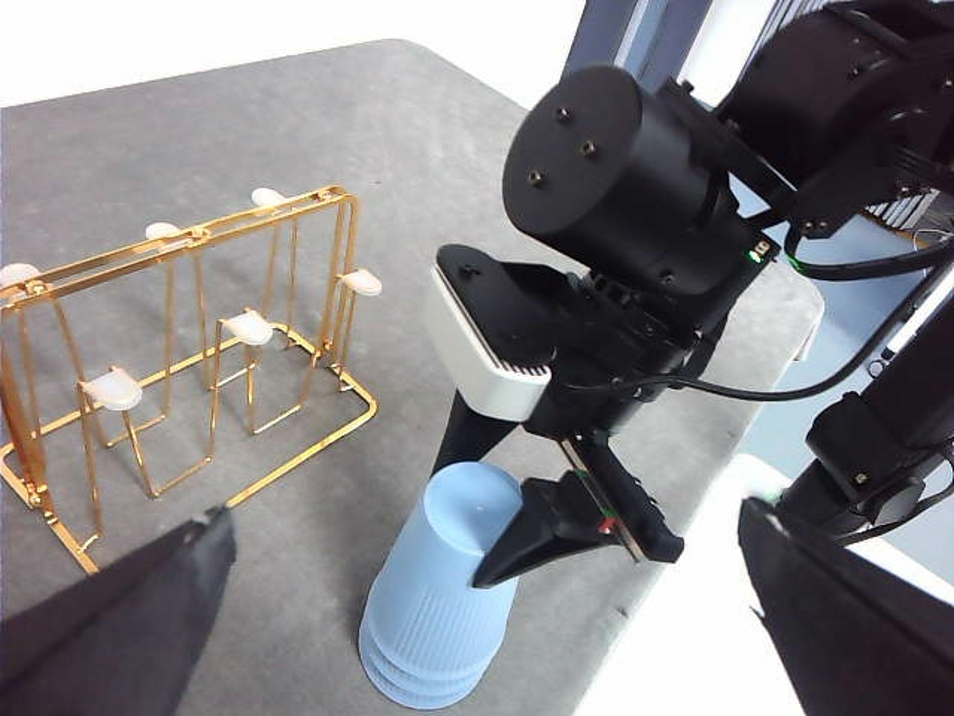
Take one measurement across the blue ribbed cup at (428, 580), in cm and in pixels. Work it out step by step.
Actual span ≈ 7.6 cm
Opposite edges: (381, 568), (510, 602)
Apparent span = √((510 - 381)² + (602 - 568)²) = 133 px
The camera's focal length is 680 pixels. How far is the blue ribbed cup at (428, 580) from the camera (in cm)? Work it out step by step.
Distance = focal length · actual span / apparent span = 680 · 7.6 / 133 = 38.9 cm
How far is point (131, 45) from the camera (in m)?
0.80
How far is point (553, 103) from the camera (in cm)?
26.3
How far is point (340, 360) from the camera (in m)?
0.59
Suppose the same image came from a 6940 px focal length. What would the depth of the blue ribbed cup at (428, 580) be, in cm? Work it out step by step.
Distance = focal length · actual span / apparent span = 6940 · 7.6 / 133 = 396.6 cm
